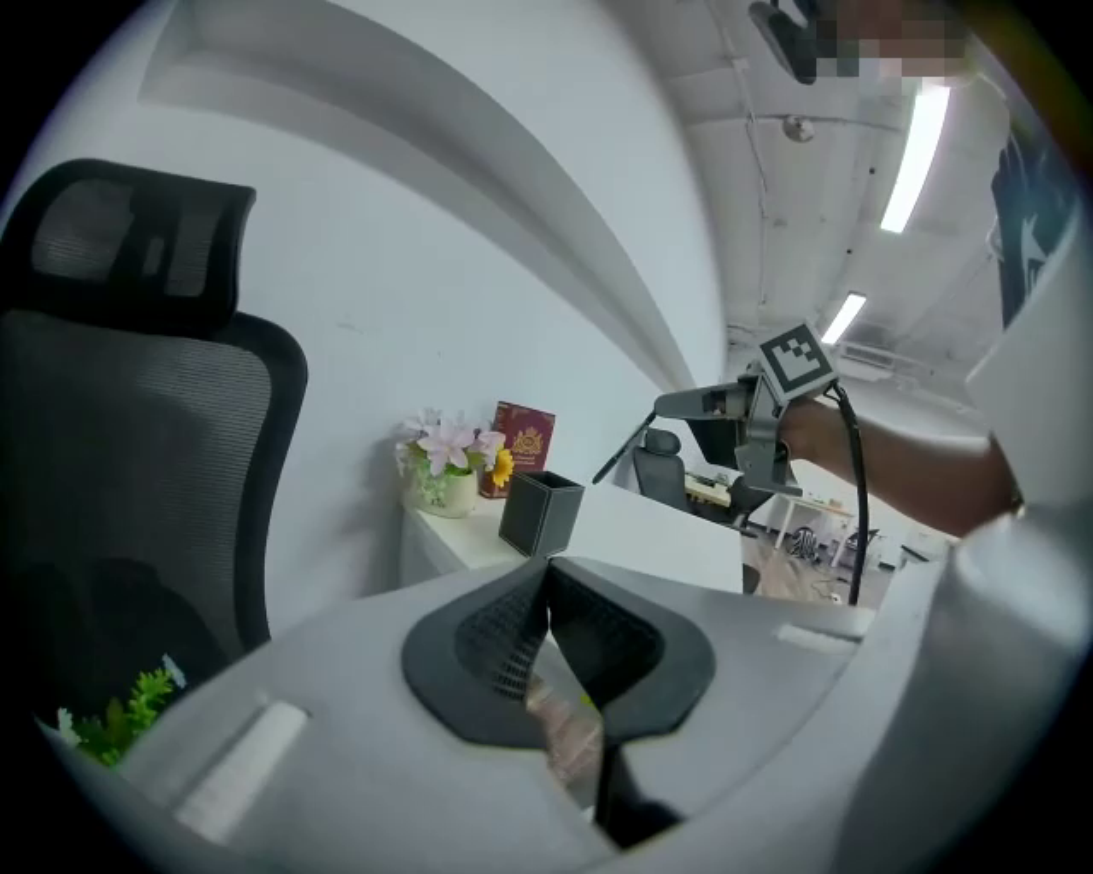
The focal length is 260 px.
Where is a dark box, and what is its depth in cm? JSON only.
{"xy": [543, 502], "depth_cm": 35.5}
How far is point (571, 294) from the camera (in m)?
0.739
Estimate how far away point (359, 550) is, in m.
0.423
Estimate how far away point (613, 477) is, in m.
1.339
